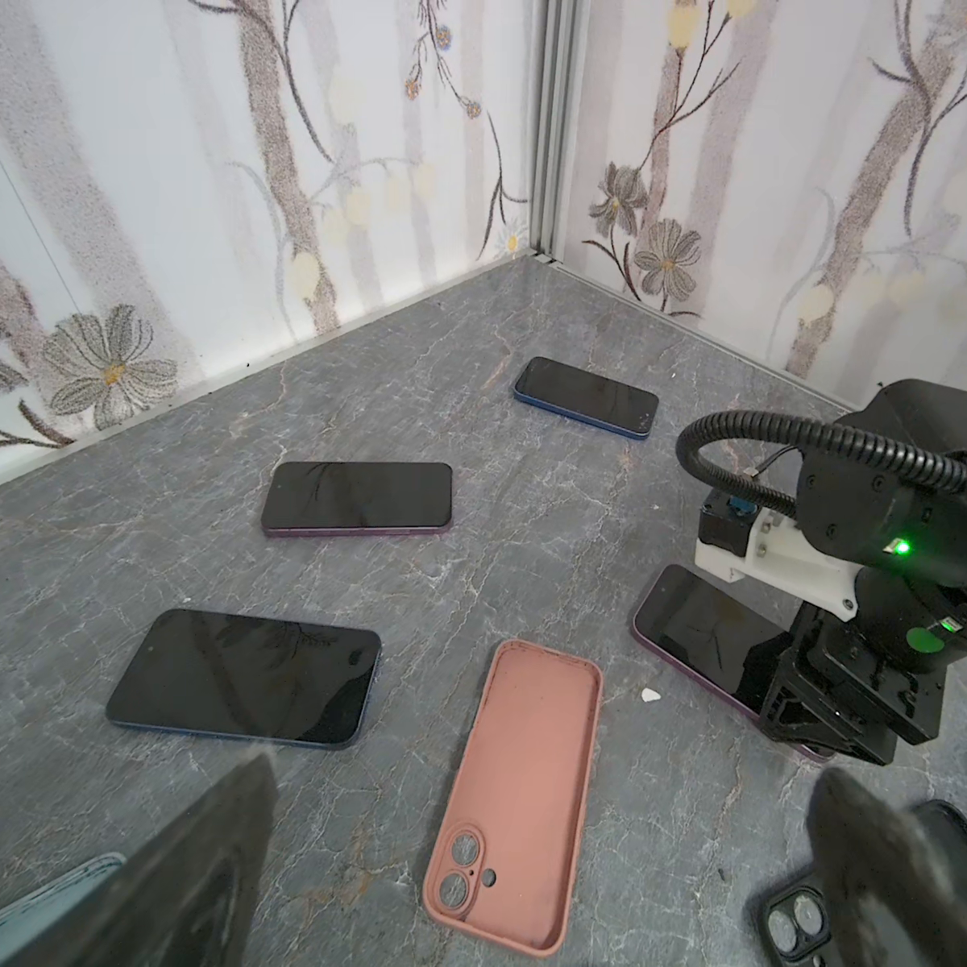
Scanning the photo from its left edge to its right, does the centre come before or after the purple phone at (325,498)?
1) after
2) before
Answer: 1
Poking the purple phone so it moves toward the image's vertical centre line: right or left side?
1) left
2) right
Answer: 1
